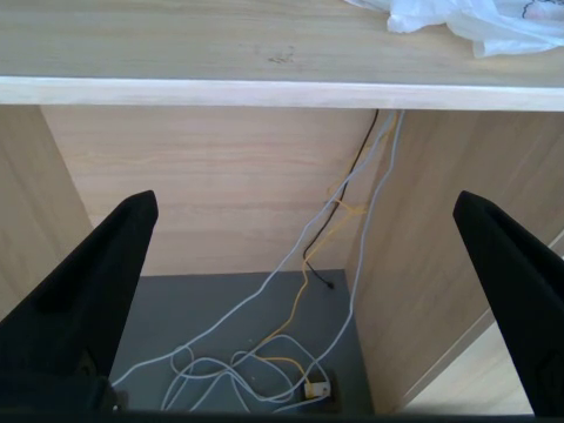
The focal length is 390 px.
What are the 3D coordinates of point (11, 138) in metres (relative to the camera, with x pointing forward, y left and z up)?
(0.668, 0.474, 0.128)

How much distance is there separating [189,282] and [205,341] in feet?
0.614

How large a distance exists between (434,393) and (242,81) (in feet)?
2.400

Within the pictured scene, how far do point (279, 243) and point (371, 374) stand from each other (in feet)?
1.430

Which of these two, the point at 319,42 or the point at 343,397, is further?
the point at 343,397

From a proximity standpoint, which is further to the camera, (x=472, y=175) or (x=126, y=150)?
(x=126, y=150)

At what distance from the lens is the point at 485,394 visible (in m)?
0.772

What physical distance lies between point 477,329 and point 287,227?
0.597 m

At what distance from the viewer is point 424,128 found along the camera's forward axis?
2.375 feet

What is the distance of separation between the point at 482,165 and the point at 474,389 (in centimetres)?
45.9

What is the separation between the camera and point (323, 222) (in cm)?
107.1

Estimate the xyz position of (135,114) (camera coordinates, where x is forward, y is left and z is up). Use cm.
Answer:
(79.3, 30.3, 19.9)

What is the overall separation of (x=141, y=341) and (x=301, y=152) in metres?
0.678

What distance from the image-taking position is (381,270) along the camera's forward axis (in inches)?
37.18

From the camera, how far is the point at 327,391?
3.337 ft

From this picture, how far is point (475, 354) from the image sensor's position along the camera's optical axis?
62.5 cm

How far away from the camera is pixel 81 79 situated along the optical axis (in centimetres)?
24.7

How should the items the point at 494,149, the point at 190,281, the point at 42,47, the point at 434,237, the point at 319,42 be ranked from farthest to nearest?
1. the point at 190,281
2. the point at 434,237
3. the point at 494,149
4. the point at 319,42
5. the point at 42,47

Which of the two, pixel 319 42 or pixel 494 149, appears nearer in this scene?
pixel 319 42

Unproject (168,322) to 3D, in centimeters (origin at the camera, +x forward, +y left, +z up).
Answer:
(109.4, 32.7, -31.9)

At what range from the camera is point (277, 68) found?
0.272 m

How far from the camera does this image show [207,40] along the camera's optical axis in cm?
28.1

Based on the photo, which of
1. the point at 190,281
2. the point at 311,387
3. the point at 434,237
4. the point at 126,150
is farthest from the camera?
the point at 190,281
